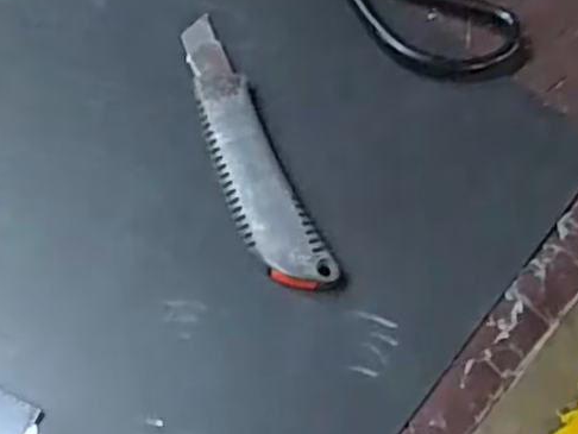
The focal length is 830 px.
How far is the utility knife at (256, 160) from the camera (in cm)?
42.7
